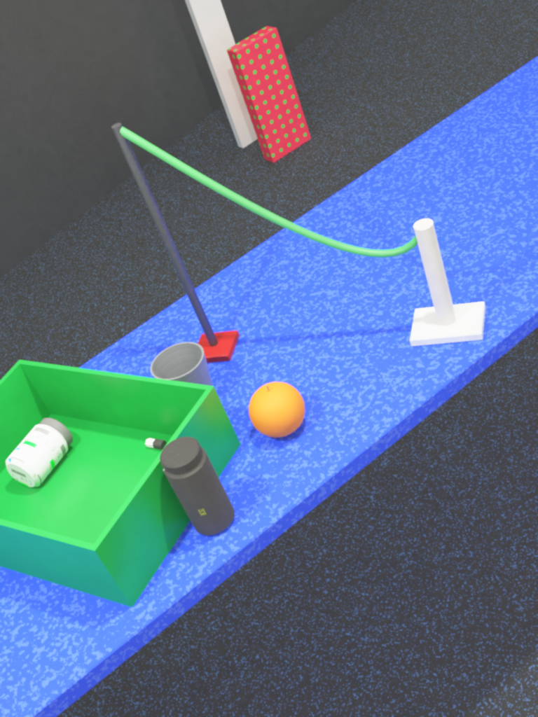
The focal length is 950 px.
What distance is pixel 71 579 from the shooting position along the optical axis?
4.200ft

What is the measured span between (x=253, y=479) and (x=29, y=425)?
0.449m

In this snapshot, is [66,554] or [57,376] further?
[57,376]

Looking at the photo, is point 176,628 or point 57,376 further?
point 176,628

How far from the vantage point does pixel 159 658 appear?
225.7 centimetres

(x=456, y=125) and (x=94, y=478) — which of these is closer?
(x=94, y=478)

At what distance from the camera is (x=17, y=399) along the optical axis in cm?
156.1

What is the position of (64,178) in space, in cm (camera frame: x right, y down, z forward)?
(-89.3, -78.6, 413.8)

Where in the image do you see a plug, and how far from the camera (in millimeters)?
(155, 443), 1459 millimeters

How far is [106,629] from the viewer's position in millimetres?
1229

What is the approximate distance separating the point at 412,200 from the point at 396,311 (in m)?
0.337

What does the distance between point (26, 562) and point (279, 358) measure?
0.511 metres

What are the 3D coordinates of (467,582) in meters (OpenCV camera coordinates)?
(0.452, 0.509, 2.153)

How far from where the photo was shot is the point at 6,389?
5.048 feet

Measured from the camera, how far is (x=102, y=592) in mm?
1257

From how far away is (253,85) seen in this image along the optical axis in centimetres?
384.3

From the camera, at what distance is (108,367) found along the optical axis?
66.34 inches

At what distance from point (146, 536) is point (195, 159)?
10.751ft
